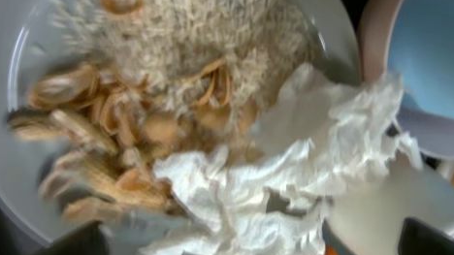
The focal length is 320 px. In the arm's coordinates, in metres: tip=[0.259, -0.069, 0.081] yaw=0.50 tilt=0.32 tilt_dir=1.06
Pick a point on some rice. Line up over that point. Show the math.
Rice: at (188, 38)
Where the gripper would land: (221, 161)
Offset right in the image ≈ -0.011 m
Offset up in the image ≈ 0.055 m
Image right, in the arm's axes = (cos(yaw), sin(yaw)) = (cos(0.50), sin(0.50)) = (0.878, 0.479)
Image up, in the arm's axes = (-sin(yaw), cos(yaw)) = (-0.479, 0.878)
Move = offset right · image right + offset up · image up = -0.011 · (0.878, 0.479) + 0.055 · (-0.479, 0.878) = (-0.036, 0.043) m
Target = tip + move = (0.259, -0.069) + (-0.036, 0.043) = (0.223, -0.026) m
Distance to move = √((-0.036)² + 0.043²) = 0.056 m
Lined up before the move (within 0.02 m)? 0.056 ≥ 0.02, so no
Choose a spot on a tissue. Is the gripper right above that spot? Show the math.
Tissue: at (275, 182)
Where the gripper would land: (221, 161)
Offset right in the image ≈ 0.023 m
Offset up in the image ≈ -0.009 m
Image right, in the arm's axes = (cos(yaw), sin(yaw)) = (cos(0.50), sin(0.50)) = (0.878, 0.479)
Image up, in the arm's axes = (-sin(yaw), cos(yaw)) = (-0.479, 0.878)
Move = offset right · image right + offset up · image up = 0.023 · (0.878, 0.479) + (-0.009) · (-0.479, 0.878) = (0.025, 0.003) m
Target = tip + move = (0.259, -0.069) + (0.025, 0.003) = (0.284, -0.066) m
Distance to move = √(0.025² + 0.003²) = 0.025 m
Lined up (within 0.02 m)? 0.025 ≥ 0.02, so no
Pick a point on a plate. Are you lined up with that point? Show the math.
Plate: at (3, 95)
Where the gripper would land: (221, 161)
Offset right in the image ≈ -0.094 m
Offset up in the image ≈ 0.031 m
Image right, in the arm's axes = (cos(yaw), sin(yaw)) = (cos(0.50), sin(0.50)) = (0.878, 0.479)
Image up, in the arm's axes = (-sin(yaw), cos(yaw)) = (-0.479, 0.878)
Move = offset right · image right + offset up · image up = -0.094 · (0.878, 0.479) + 0.031 · (-0.479, 0.878) = (-0.097, -0.018) m
Target = tip + move = (0.259, -0.069) + (-0.097, -0.018) = (0.162, -0.087) m
Distance to move = √((-0.097)² + (-0.018)²) = 0.099 m
Lined up (within 0.02 m)? 0.099 ≥ 0.02, so no
